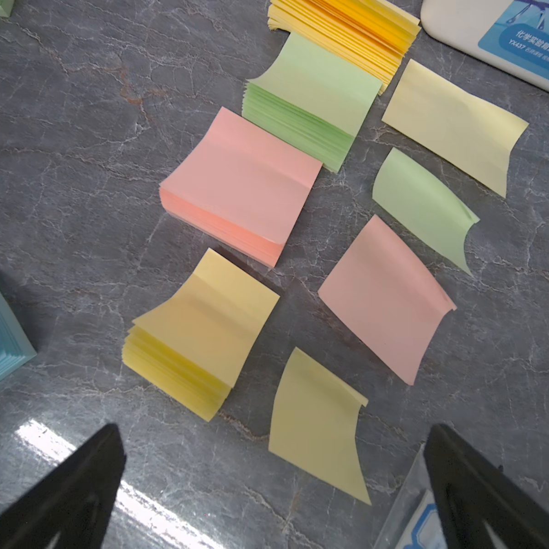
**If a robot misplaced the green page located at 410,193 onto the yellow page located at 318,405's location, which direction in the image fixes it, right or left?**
right

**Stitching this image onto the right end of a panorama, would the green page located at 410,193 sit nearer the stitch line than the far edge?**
no

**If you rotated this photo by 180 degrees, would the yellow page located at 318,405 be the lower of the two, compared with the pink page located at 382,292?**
no

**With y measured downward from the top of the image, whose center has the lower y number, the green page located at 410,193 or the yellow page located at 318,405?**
the green page

